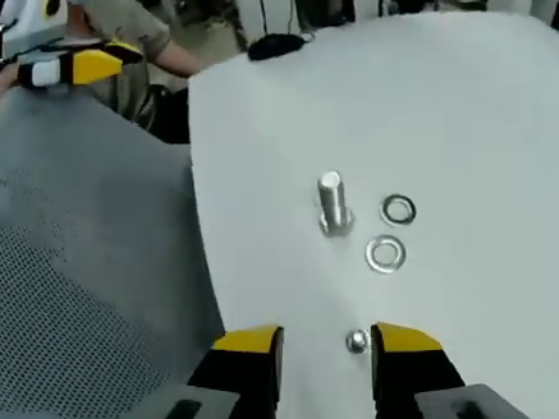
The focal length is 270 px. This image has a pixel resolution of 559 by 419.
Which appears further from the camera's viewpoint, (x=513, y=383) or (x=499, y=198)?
(x=499, y=198)

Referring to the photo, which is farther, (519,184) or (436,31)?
(436,31)

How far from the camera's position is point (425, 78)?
350 mm

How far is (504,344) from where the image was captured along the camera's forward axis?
0.497ft

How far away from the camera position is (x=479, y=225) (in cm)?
21.5

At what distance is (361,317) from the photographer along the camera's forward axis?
20.8 centimetres

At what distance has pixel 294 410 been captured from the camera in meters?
0.178

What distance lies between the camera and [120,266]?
20.8cm

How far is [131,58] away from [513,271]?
0.430m

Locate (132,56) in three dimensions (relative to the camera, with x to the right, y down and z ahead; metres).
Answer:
(-0.154, -0.151, 0.212)

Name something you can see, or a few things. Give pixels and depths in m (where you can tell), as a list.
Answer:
- small nut (356, 341): 0.197 m
- table (553, 130)
- chair (54, 285)

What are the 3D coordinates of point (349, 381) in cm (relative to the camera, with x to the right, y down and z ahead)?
(5.2, 14.0, 18.2)

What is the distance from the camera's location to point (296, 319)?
0.221m

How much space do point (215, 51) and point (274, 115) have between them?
3041mm

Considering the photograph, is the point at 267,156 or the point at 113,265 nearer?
the point at 113,265

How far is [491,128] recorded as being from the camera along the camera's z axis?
0.887ft

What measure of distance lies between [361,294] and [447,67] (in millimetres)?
416

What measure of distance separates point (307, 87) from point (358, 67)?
3.97 inches
